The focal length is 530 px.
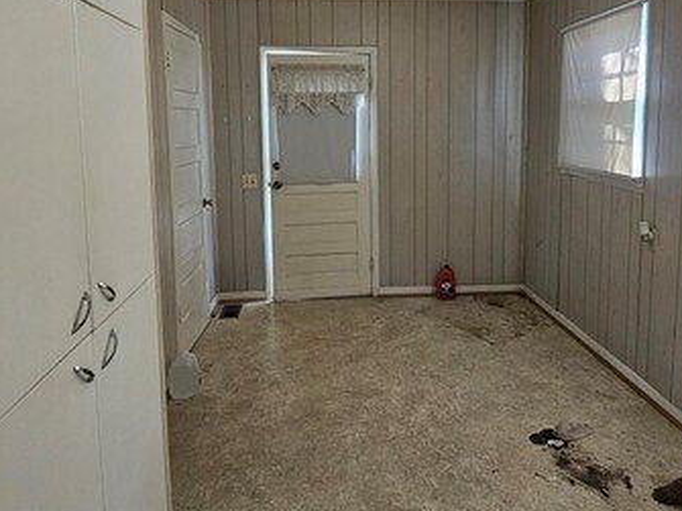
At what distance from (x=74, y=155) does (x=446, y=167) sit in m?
3.63

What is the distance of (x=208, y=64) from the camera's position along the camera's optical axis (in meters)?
4.06

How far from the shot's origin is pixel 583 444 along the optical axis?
2.62 metres

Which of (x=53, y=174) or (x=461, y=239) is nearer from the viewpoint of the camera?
(x=53, y=174)

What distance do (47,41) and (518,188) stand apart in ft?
13.4

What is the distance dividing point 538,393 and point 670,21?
6.81 feet

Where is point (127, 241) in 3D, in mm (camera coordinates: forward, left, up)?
(1567, 621, 57)

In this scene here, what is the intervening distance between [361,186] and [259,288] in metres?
1.24

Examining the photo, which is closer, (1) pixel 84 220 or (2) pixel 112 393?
(1) pixel 84 220

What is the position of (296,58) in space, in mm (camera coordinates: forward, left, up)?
(4194, 374, 1667)

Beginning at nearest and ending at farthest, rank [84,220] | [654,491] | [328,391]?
[84,220]
[654,491]
[328,391]

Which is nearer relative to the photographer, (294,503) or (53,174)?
(53,174)

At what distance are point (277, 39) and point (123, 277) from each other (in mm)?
3153

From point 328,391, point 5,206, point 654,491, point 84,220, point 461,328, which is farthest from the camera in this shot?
point 461,328

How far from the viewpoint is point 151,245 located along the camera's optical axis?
1794 millimetres

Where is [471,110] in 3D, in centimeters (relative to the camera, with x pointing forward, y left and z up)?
(433, -111, 126)

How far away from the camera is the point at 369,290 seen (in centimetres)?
473

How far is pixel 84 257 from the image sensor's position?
1.29m

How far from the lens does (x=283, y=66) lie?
13.6ft

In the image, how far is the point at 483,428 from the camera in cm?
276

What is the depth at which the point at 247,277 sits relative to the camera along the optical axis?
4.63 meters

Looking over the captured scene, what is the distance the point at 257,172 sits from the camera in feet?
14.4

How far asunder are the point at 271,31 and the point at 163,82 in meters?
1.47
